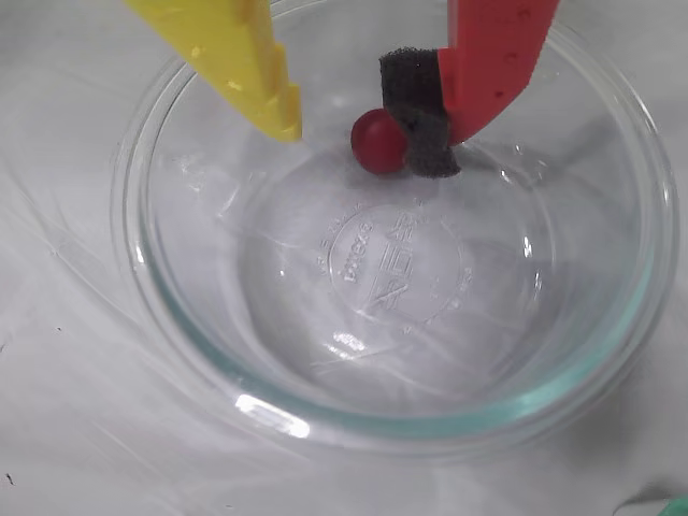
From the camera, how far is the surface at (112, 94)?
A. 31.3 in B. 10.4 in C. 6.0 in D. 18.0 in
C. 6.0 in
